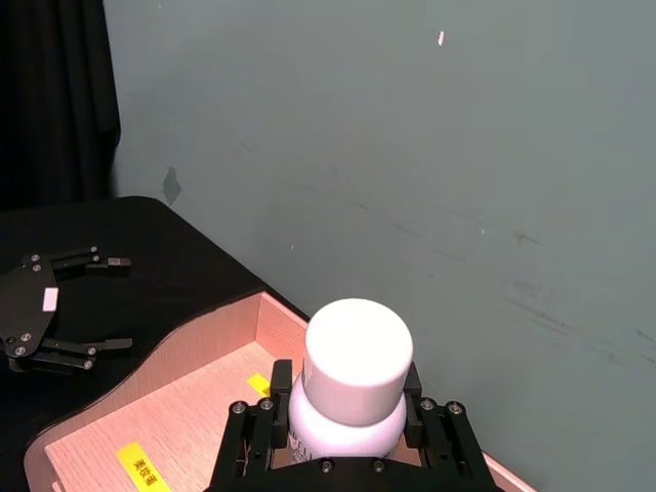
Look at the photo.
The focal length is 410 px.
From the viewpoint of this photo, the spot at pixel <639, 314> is 12 inches away.
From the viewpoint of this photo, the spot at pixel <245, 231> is 25 inches away.
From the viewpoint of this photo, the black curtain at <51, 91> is 31 inches away.
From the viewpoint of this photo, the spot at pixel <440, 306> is 17 inches away.
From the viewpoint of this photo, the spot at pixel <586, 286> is 13 inches away.
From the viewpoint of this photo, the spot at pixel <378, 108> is 16 inches away.
